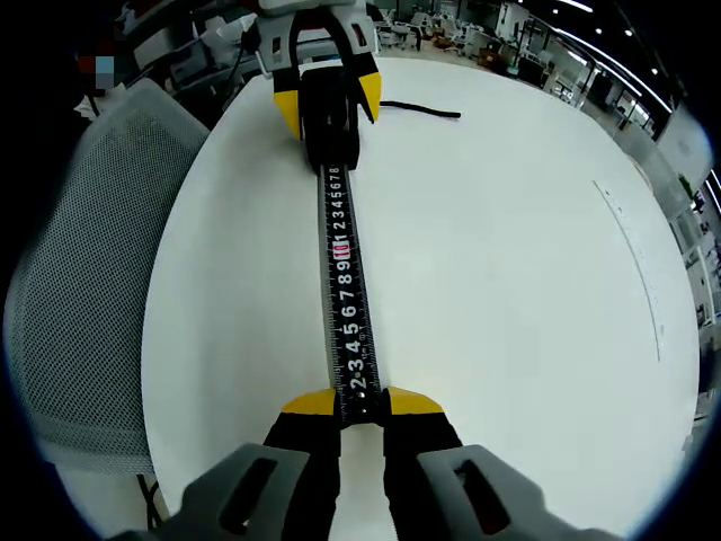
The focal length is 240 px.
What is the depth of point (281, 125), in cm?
23.6
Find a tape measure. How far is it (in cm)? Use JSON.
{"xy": [349, 331], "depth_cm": 12.7}
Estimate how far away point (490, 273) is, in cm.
15.6
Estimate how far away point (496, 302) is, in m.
0.15
